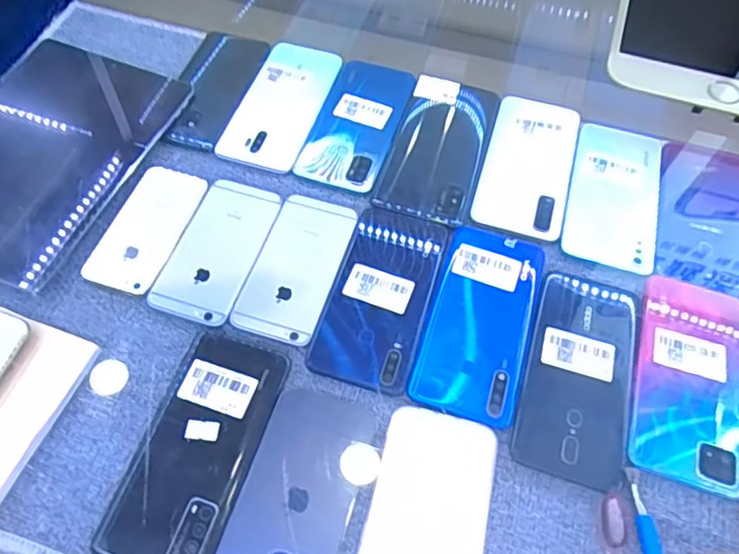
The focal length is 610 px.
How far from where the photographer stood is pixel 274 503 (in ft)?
1.270

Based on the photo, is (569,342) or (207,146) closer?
(569,342)

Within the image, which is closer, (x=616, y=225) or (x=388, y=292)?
(x=388, y=292)

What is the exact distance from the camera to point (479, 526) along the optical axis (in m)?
0.387

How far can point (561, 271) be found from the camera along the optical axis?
1.646 feet

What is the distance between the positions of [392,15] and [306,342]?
15.92 inches

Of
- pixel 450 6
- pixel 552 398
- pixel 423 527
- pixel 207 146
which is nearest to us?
pixel 423 527

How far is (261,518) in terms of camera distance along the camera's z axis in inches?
15.05

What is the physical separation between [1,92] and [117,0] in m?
0.280

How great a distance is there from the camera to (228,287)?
473mm

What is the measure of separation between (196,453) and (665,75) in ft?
1.122

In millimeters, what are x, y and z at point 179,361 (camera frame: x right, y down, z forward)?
(-140, 62, 440)

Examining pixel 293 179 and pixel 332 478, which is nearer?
pixel 332 478

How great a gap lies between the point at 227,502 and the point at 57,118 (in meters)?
0.593

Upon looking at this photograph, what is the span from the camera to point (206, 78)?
0.591m

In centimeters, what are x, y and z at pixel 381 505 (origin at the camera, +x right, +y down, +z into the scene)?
(0.8, 14.6, 38.9)

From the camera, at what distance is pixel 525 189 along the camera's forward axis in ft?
1.761

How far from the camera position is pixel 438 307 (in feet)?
1.551

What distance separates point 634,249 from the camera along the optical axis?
19.97 inches

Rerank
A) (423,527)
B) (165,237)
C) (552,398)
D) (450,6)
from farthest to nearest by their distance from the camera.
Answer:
1. (450,6)
2. (165,237)
3. (552,398)
4. (423,527)

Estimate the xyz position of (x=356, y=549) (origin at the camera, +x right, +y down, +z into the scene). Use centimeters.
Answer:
(-0.9, 17.0, 37.9)

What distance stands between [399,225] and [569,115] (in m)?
0.211

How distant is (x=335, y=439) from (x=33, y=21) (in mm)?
305
